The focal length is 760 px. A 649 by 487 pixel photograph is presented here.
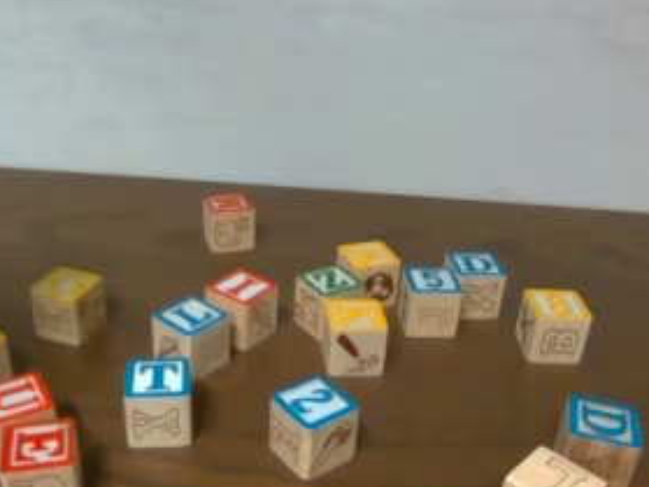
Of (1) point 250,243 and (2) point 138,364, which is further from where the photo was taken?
(1) point 250,243

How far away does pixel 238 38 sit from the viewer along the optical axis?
0.579 metres

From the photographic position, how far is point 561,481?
0.994 ft

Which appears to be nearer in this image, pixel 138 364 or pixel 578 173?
pixel 138 364

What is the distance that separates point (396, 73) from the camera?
58.6 centimetres

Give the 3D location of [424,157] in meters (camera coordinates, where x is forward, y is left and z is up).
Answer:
(0.614, -0.078, 0.067)

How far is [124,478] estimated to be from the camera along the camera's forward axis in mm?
324

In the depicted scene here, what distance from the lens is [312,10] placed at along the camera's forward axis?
1.867 feet

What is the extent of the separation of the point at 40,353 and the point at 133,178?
249 millimetres

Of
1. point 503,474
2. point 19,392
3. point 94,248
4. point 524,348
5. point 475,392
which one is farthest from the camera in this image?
point 94,248

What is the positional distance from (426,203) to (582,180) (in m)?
0.124

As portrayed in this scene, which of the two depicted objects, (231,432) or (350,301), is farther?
(350,301)

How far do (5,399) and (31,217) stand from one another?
0.259 metres

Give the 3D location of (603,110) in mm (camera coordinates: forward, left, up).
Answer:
(593, -208, 98)

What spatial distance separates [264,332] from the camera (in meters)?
0.422

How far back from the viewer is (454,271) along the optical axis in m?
0.452

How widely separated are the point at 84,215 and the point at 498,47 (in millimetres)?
329

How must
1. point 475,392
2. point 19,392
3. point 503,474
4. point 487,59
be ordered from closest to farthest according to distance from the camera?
point 19,392, point 503,474, point 475,392, point 487,59

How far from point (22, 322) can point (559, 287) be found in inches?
13.35

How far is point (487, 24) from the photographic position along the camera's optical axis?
22.40 inches

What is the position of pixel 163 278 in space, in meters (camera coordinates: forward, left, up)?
(0.482, 0.104, -0.023)

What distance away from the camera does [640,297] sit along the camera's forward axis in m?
0.499

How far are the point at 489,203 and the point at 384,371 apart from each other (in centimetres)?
25.4
